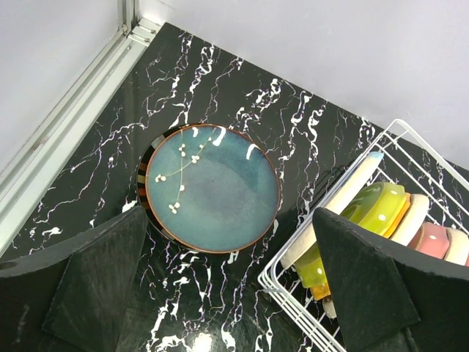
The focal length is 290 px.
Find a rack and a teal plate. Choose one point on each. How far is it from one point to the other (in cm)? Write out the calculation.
Rack: at (430, 177), depth: about 65.5 cm
Teal plate: at (212, 182), depth: about 46.8 cm
Offset in the image plane: about 48.9 cm
Depth offset = 65.5 - 46.8 = 18.7 cm
Distance = sqrt(offset in the image plane^2 + depth offset^2) = sqrt(48.9^2 + 18.7^2) = 52.4 cm
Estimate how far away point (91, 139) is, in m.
0.455
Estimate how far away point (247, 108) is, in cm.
57.8
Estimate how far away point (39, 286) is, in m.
0.065
